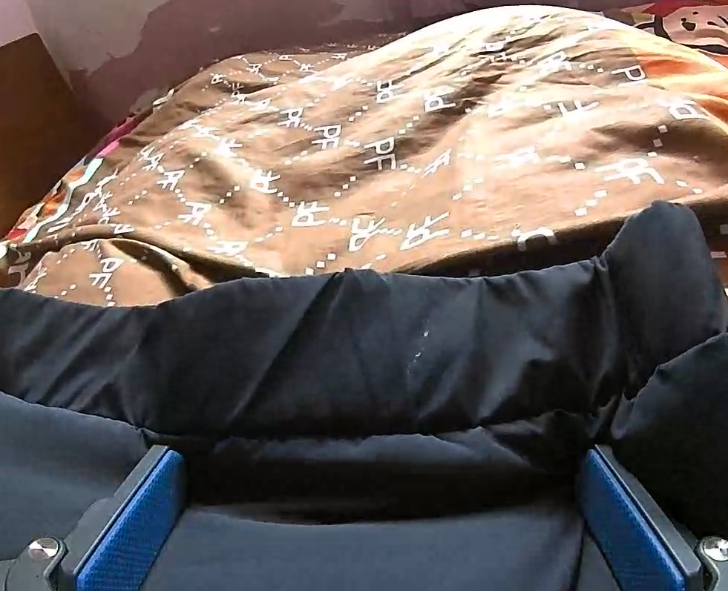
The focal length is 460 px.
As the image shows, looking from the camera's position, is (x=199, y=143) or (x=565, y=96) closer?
(x=565, y=96)

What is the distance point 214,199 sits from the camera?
368mm

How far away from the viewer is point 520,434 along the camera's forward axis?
0.105m

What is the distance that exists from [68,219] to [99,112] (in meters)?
0.843

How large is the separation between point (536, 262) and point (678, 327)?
0.076m

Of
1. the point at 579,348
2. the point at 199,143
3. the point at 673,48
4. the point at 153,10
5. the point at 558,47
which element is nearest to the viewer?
the point at 579,348

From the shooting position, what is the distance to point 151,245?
314mm

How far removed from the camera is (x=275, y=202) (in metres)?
0.356

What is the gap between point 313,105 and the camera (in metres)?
0.430

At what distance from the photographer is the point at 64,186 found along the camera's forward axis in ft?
2.284

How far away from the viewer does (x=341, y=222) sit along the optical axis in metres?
0.305

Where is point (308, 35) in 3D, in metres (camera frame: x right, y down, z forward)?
(-0.141, -0.645, 1.000)

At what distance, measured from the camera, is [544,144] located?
23.4 cm

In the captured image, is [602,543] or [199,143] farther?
[199,143]

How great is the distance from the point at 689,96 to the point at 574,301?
0.203 meters

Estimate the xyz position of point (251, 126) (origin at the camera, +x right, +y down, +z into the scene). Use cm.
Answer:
(-11.7, -17.6, 44.3)

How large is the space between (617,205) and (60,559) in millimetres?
211

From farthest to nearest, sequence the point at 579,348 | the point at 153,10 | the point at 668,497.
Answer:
1. the point at 153,10
2. the point at 579,348
3. the point at 668,497

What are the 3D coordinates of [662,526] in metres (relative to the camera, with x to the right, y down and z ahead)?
(0.059, 0.045, 0.068)

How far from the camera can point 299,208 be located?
13.59 inches

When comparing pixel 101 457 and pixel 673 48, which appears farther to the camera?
pixel 673 48

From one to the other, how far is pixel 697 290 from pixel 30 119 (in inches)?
54.80
